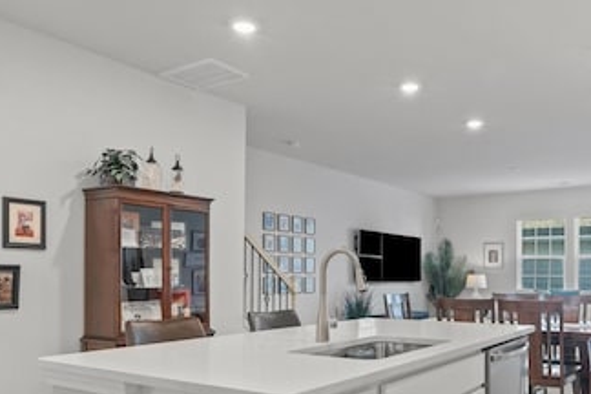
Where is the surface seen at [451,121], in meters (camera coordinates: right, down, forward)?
(1.55, -0.74, 5.51)

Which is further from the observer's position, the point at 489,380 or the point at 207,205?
the point at 207,205

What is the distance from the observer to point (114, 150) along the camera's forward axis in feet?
13.6

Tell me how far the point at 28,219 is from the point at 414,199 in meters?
7.30

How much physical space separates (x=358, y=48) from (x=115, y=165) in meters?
1.79

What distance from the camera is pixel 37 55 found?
393 cm

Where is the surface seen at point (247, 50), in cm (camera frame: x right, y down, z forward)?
(-29, -97, 403)

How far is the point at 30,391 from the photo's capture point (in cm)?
362

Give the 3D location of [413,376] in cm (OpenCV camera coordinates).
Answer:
(40, 60, 180)

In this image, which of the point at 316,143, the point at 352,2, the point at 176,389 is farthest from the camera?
the point at 316,143

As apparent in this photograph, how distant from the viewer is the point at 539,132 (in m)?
5.72

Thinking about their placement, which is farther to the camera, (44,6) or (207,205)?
(207,205)

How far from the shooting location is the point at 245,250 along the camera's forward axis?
543 centimetres

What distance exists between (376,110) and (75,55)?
246 centimetres

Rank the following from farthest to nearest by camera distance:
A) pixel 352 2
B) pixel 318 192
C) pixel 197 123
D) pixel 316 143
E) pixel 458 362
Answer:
pixel 318 192
pixel 316 143
pixel 197 123
pixel 352 2
pixel 458 362

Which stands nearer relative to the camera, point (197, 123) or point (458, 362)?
point (458, 362)

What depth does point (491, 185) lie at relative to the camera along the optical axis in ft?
29.6

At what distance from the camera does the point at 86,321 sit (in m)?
3.92

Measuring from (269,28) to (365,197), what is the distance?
208 inches

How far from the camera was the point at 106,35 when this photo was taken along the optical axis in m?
3.91

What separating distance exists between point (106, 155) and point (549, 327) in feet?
10.8

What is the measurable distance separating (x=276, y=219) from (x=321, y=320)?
15.3 ft

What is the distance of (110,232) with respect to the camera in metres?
3.85
